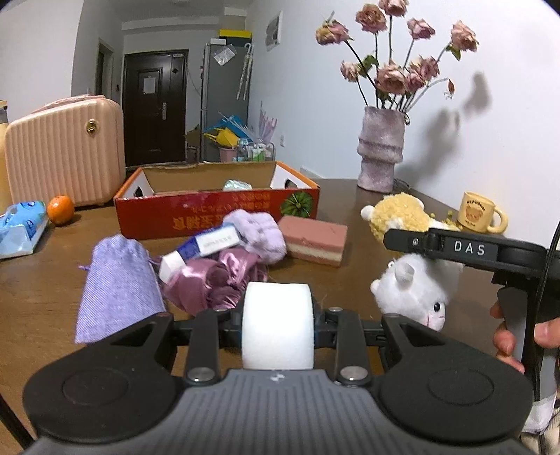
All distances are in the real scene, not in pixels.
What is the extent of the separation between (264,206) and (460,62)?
0.750 m

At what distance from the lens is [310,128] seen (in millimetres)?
1528

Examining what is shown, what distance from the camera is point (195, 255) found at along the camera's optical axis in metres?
0.271

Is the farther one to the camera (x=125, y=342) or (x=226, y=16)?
(x=226, y=16)

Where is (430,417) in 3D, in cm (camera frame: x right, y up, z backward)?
(3.2, -3.9, -3.8)

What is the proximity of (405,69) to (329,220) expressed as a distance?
18.21 inches

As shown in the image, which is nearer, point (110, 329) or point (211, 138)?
point (110, 329)

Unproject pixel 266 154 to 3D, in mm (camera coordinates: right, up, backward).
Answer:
(-101, 653, -2102)

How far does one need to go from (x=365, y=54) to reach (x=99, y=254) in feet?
4.028

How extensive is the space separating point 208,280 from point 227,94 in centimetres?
307.0

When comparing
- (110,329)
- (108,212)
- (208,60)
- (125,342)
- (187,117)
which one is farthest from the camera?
(187,117)

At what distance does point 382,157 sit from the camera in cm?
65.3

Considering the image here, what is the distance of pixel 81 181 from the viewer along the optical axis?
43.4 cm

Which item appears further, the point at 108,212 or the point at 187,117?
the point at 187,117

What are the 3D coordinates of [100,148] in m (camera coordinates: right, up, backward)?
(-0.366, 0.175, -0.425)

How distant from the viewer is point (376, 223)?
230 millimetres

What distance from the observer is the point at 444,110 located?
633 millimetres

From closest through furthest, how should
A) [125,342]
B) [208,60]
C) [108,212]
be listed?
1. [125,342]
2. [108,212]
3. [208,60]

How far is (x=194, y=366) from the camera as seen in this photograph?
0.063 metres

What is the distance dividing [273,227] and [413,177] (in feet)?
2.309

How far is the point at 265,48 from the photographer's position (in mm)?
2117

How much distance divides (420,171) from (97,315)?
924 mm

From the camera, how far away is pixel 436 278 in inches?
6.42
